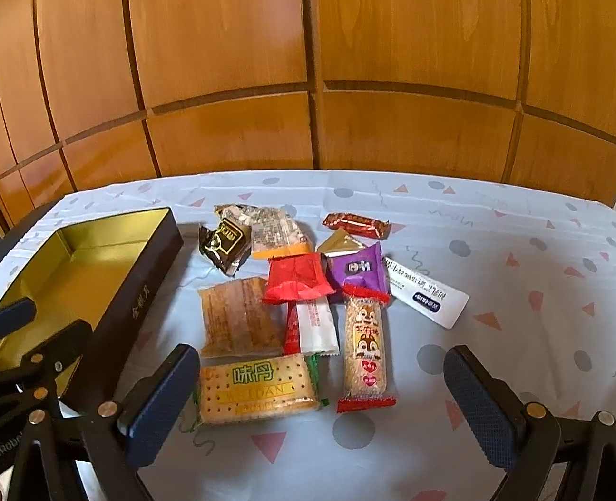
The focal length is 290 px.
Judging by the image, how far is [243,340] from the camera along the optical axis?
235 millimetres

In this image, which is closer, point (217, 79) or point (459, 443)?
point (459, 443)

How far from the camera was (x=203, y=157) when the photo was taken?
576mm

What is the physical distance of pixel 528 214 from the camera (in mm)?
384

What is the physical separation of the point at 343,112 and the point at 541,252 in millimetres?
395

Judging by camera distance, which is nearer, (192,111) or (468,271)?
(468,271)

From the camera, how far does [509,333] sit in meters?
0.228

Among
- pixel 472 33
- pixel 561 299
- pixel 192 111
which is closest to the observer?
pixel 561 299

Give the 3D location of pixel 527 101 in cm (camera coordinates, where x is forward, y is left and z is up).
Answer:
(37.3, -39.7, 28.0)

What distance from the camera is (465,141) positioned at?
458 millimetres

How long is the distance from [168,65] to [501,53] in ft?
2.034

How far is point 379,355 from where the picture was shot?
208mm

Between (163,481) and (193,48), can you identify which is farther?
(193,48)

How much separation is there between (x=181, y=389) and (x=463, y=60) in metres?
0.555

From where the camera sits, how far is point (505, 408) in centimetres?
5.8

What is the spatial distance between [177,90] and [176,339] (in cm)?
49.0

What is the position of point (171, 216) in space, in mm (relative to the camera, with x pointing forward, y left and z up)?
(345, 175, 44)

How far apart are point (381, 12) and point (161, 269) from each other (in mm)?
502

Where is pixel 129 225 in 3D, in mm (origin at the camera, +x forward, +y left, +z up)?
(373, 262, 39)

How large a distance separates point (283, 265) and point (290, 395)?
0.134 meters

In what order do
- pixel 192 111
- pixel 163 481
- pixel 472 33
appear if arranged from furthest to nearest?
pixel 192 111 > pixel 472 33 > pixel 163 481

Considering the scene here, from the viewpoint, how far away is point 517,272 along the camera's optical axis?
0.289 m

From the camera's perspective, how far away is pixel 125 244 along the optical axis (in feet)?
1.284
